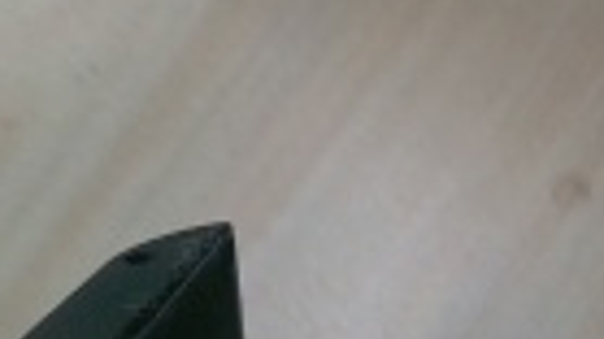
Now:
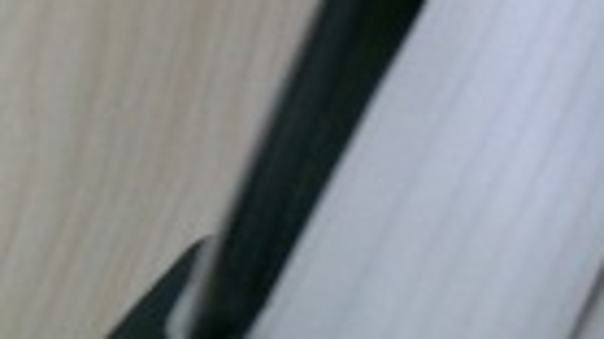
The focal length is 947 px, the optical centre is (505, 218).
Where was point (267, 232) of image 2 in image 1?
moved
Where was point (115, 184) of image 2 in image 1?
out of view
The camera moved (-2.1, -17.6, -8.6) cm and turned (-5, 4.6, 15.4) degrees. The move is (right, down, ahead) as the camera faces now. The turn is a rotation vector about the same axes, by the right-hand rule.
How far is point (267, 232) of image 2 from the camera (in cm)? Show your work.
In image 1: it moved, so can't triangulate
Depth by eye: about 7.3 cm
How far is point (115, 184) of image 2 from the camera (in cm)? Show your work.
In image 1: out of view, so can't triangulate
Depth by eye: about 29.8 cm
